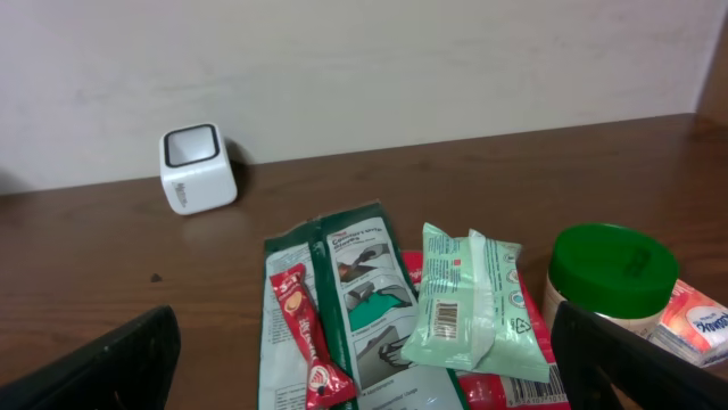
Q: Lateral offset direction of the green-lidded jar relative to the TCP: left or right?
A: Right!
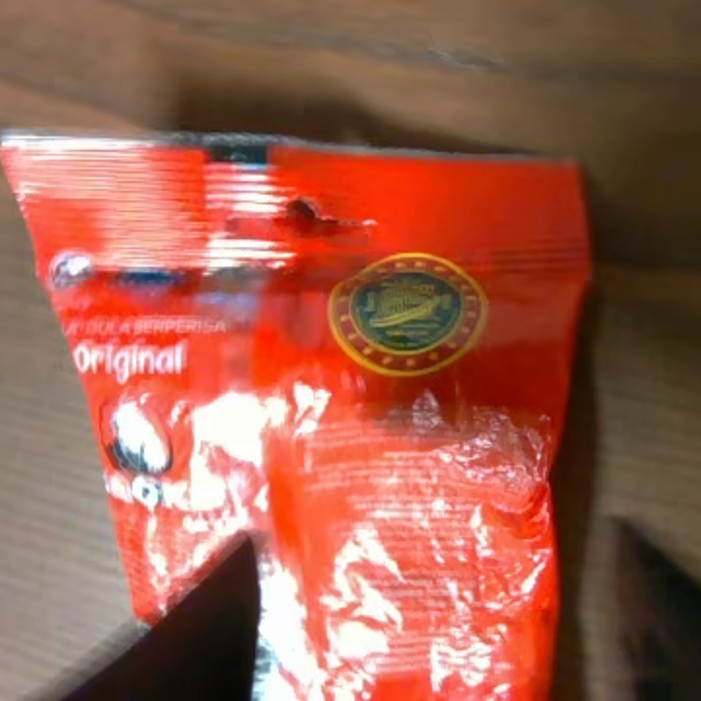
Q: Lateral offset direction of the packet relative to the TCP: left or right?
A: Left!
